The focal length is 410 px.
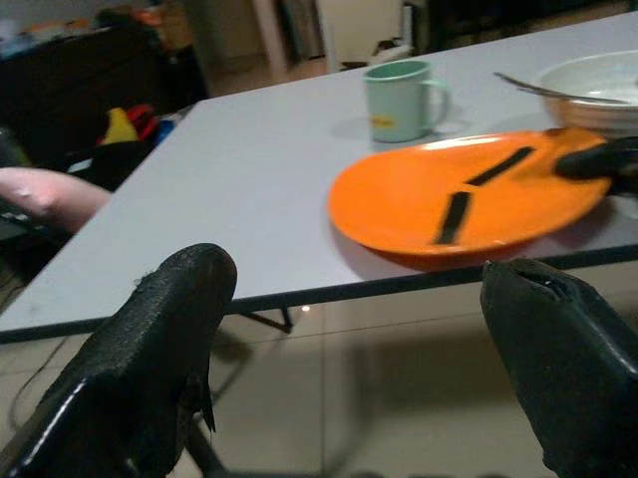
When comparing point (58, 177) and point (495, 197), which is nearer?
point (495, 197)

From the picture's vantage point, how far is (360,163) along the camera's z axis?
42.4 cm

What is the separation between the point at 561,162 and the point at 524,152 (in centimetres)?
5.8

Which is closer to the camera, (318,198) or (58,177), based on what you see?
(318,198)

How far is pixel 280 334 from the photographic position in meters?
1.16

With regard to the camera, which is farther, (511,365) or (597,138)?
(597,138)

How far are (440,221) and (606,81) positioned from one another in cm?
26.4

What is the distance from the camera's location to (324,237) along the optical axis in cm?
35.7

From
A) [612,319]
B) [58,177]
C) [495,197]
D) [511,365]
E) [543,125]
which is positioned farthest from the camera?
[58,177]

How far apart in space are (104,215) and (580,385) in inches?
21.08

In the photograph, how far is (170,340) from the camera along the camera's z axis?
67 mm

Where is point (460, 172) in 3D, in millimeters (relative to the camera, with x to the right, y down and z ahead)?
(132, -64, 391)

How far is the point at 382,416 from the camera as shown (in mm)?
905

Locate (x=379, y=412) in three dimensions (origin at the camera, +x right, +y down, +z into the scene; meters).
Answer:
(0.130, 0.382, 0.915)

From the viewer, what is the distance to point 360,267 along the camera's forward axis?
31.3 cm

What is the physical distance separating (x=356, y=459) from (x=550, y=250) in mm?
717

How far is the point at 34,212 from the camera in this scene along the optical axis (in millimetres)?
751

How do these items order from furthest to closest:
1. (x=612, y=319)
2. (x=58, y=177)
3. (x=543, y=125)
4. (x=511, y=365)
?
(x=58, y=177), (x=543, y=125), (x=511, y=365), (x=612, y=319)

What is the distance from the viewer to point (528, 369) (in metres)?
0.08

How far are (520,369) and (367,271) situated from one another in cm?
22.5

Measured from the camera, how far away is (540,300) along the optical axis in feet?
0.25

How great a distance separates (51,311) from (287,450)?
0.68 m

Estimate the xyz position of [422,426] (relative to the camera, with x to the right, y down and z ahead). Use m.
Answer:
(0.214, 0.394, 0.871)
